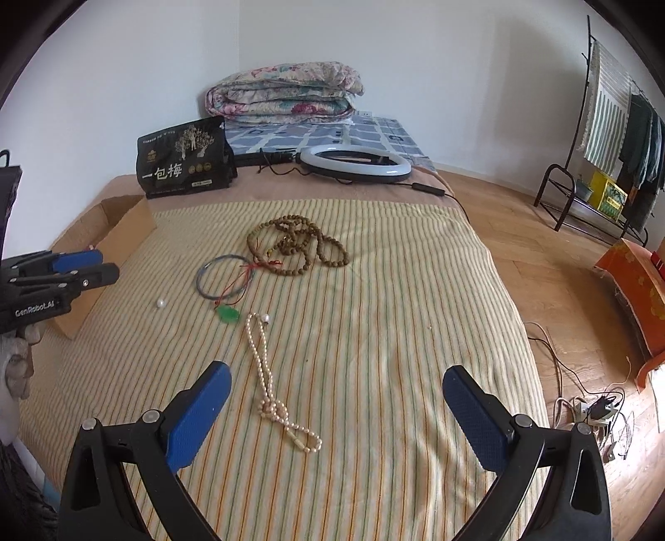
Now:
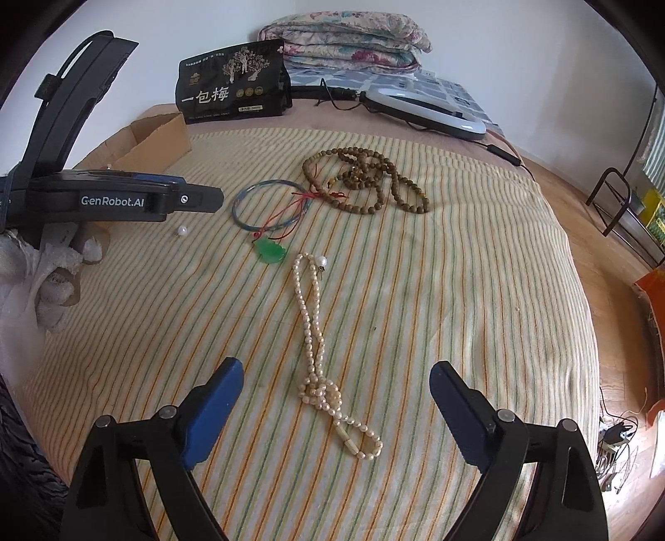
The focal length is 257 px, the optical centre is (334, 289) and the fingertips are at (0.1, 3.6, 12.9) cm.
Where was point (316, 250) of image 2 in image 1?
[261, 309]
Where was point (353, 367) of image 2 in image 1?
[294, 389]
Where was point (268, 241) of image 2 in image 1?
[225, 306]
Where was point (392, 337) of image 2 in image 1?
[320, 364]
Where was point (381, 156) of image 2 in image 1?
[309, 221]
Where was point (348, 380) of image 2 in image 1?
[291, 399]
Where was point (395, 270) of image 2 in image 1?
[321, 315]
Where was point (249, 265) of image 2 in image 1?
[214, 326]
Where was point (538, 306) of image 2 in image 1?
[451, 321]
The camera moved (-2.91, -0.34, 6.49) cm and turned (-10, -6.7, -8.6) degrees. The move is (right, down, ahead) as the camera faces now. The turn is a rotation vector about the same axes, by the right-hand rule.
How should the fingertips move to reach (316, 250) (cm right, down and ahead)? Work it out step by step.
Match in image 1: (261, 309)
Lens distortion: too large to triangulate
Depth: about 19.2 cm
Right of the camera = (x - centre x) * depth / focal length = (316 - 334) * 19.2 / 257 = -1.3 cm
Down from the camera = (y - centre y) * depth / focal length = (250 - 289) * 19.2 / 257 = -2.9 cm
From the fingertips = (right, down, depth) - fingertips = (-1.3, -2.9, 19.2) - (0.1, 3.6, 12.9) = (-1.4, -6.5, 6.3) cm
Between the fingers? no
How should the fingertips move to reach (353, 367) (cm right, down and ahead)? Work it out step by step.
Match in image 1: (294, 389)
Lens distortion: too large to triangulate
Depth: about 14.4 cm
Right of the camera = (x - centre x) * depth / focal length = (353 - 334) * 14.4 / 257 = 1.1 cm
Down from the camera = (y - centre y) * depth / focal length = (367 - 289) * 14.4 / 257 = 4.4 cm
From the fingertips = (right, down, depth) - fingertips = (1.1, 4.4, 14.4) - (0.1, 3.6, 12.9) = (1.0, 0.8, 1.5) cm
Between the fingers? maybe
